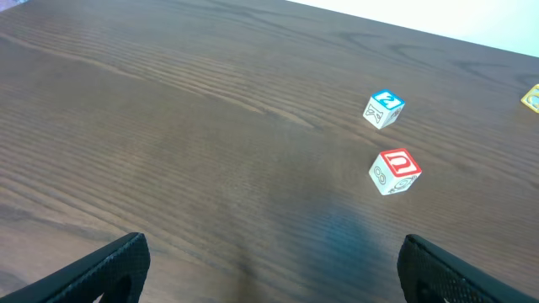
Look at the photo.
[INFO] the block at pixel (396, 171) depth (from camera) (m): 0.245
[INFO] lateral correction for the block at pixel (396, 171) (m; count right as positive): 0.113
[INFO] fingers to the cube at pixel (386, 104) forward along the gripper's pointing direction (m): 0.228
[INFO] the cube at pixel (386, 104) horizontal side vs hand: right
